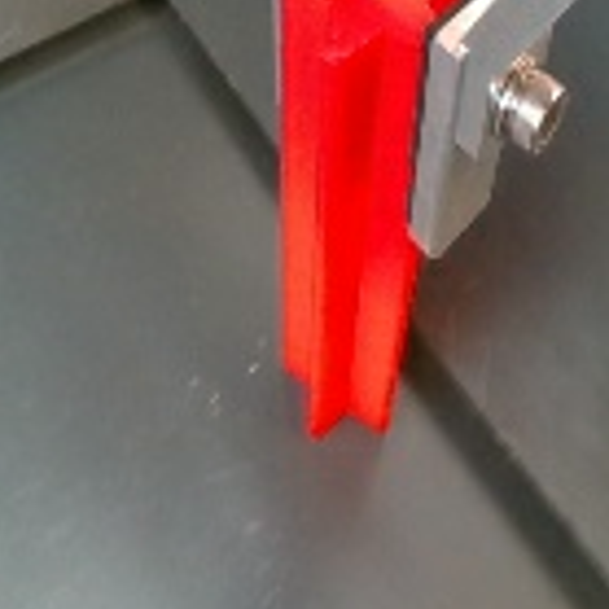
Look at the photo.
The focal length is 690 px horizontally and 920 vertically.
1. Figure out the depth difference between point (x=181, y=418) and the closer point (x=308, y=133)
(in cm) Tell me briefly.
by 5.4 cm
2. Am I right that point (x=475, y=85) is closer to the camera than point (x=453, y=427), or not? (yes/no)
yes
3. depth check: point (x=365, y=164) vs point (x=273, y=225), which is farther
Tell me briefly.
Point (x=273, y=225) lies farther out.
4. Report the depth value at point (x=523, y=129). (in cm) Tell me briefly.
11.0 cm or so.
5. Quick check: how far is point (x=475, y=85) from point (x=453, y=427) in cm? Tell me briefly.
Straight line: 10.5 cm.
